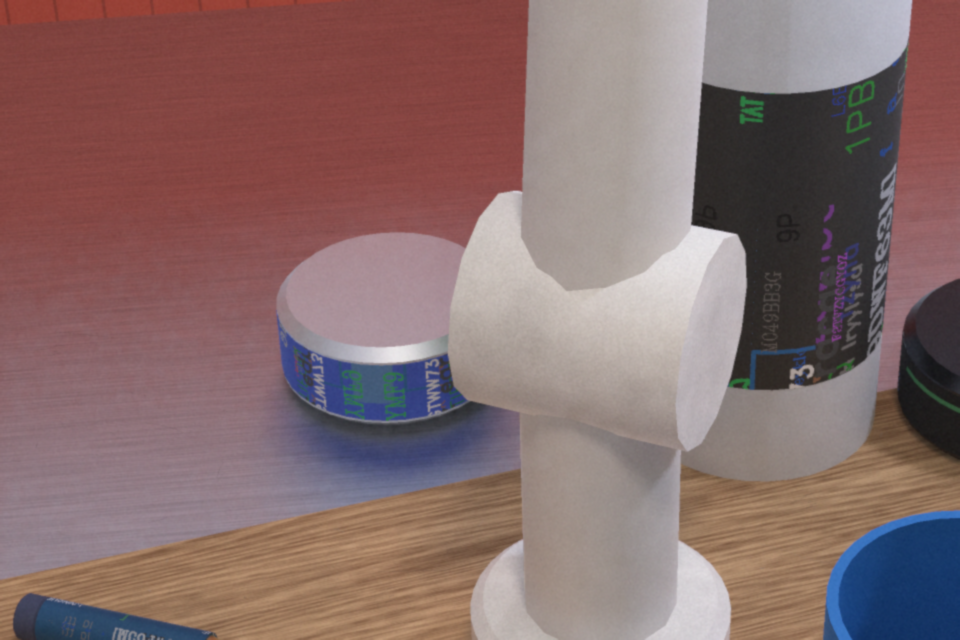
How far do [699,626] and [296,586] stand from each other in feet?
0.482

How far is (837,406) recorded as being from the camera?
0.756 m

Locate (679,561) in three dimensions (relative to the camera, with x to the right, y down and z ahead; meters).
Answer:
(0.062, 0.075, 0.680)

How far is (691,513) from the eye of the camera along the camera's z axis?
0.753 metres

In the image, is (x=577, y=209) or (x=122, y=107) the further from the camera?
(x=122, y=107)

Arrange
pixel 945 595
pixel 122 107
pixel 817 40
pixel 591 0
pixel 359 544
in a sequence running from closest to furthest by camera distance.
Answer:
pixel 591 0, pixel 945 595, pixel 817 40, pixel 359 544, pixel 122 107

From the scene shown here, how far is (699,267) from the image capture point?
575mm

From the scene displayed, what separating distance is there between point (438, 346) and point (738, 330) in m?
0.185

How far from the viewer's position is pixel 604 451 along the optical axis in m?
0.606

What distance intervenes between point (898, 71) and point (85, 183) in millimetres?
398

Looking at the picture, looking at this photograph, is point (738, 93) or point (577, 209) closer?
point (577, 209)

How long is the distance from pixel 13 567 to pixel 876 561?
313 millimetres

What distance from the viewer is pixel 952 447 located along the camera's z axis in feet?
2.513

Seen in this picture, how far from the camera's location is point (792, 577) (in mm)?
724

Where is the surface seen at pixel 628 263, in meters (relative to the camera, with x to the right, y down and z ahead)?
(0.039, -0.015, 0.576)

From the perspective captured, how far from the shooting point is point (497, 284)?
0.588 m

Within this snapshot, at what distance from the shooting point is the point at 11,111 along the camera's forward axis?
1.006 meters

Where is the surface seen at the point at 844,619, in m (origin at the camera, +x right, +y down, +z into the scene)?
(0.096, 0.079, 0.572)

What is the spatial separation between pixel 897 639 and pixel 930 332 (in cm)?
20.4

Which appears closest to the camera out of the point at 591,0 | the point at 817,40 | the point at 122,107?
the point at 591,0

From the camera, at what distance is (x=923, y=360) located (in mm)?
766

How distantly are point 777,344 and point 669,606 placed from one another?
0.117 metres
